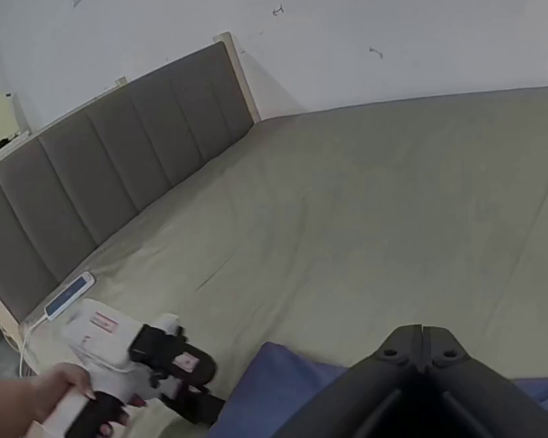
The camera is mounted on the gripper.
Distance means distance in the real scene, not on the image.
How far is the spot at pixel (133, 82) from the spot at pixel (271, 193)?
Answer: Straight line: 24.7 inches.
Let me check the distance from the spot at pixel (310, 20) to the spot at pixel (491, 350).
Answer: Roughly 46.3 inches.
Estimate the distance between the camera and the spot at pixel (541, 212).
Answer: Close to 18.2 inches.
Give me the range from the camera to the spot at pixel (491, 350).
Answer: Estimated at 13.6 inches.
